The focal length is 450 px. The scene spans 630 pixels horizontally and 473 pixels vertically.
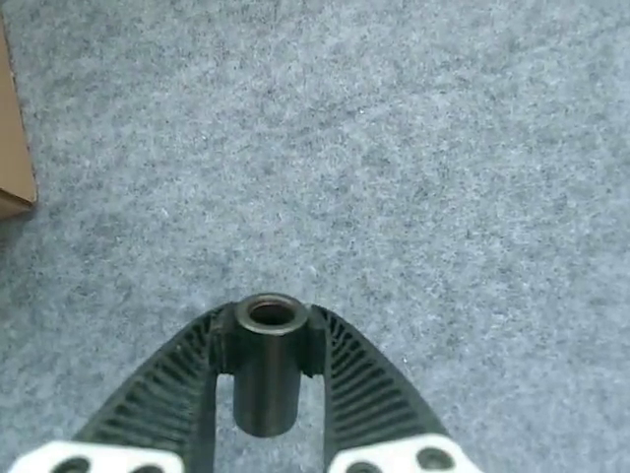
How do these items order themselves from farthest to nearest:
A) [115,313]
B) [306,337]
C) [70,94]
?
[70,94], [115,313], [306,337]

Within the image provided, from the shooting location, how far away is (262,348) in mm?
108

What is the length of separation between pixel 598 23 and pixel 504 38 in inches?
1.45

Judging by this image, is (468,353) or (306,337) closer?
(306,337)

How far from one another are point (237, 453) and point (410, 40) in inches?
6.63

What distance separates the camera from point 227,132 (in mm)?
182

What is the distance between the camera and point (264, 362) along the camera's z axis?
110 millimetres

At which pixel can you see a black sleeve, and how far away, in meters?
[266,374], 0.111 meters

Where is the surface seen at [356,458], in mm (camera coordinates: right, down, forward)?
(8, 39, 76)

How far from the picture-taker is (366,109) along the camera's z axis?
178 millimetres

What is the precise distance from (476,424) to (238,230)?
10.6 centimetres

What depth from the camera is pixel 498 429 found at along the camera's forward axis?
14.7 cm

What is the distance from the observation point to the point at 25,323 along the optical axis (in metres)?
0.172

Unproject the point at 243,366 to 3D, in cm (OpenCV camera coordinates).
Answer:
(-1.6, 3.4, 11.2)

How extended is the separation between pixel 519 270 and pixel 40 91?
209mm

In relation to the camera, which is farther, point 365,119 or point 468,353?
point 365,119

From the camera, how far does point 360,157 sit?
0.570 feet

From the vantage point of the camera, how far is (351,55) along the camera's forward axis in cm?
18.4
